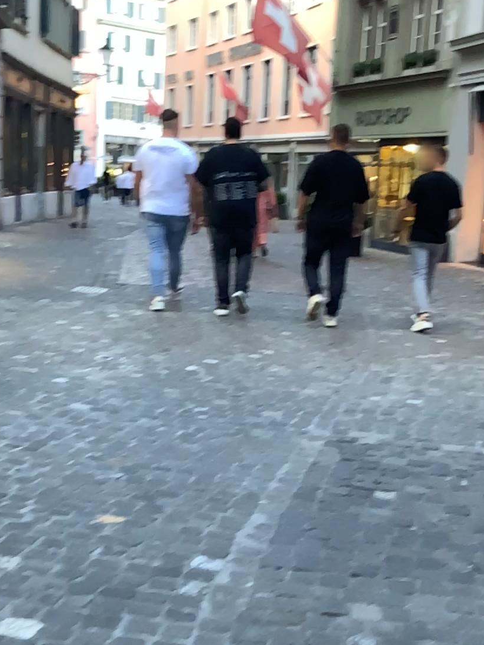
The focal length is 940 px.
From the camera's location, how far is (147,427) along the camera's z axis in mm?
4698

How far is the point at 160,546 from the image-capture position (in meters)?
3.21

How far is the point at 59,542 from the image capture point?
3180 millimetres

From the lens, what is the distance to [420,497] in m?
3.82

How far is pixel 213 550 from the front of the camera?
126 inches

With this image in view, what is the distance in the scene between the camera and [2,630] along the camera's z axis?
2.54m

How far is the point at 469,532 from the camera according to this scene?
3.44m

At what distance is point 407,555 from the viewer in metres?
3.22

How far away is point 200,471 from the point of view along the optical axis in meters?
4.07
